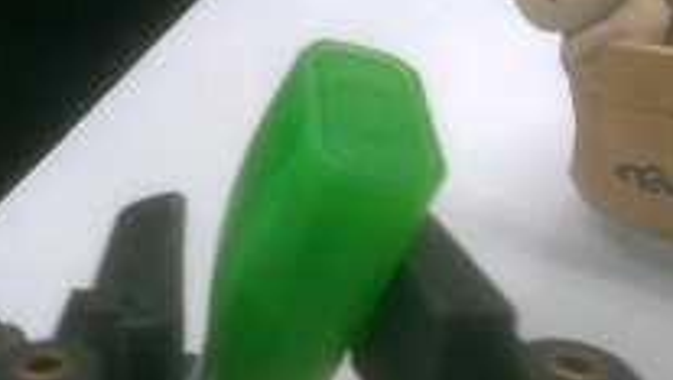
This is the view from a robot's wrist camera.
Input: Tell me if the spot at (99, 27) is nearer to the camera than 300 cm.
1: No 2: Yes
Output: 2
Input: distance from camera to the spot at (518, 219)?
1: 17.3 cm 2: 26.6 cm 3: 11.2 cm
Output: 2
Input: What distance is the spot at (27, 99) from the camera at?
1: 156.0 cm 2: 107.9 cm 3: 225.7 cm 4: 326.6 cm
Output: 2
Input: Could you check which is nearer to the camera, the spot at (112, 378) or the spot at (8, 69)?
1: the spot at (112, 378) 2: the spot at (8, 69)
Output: 1
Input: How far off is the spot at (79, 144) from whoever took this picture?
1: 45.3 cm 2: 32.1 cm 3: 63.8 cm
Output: 1
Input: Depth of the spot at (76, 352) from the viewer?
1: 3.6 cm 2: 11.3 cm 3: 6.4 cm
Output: 3
